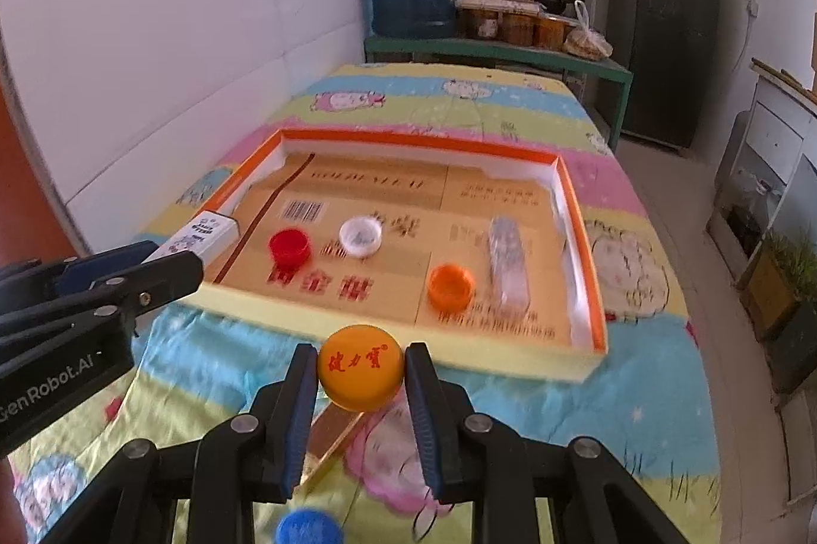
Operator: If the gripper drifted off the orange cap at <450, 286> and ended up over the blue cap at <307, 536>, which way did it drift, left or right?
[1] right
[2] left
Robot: [2] left
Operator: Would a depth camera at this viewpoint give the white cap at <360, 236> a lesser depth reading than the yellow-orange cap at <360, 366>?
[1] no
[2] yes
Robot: [1] no
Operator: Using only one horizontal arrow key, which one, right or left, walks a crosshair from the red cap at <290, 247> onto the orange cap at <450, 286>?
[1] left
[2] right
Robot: [2] right
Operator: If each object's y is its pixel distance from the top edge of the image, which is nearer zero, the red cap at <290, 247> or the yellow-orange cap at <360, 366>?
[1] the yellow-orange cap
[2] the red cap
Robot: [2] the red cap
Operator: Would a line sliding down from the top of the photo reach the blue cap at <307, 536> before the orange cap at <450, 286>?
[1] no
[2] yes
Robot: [1] no
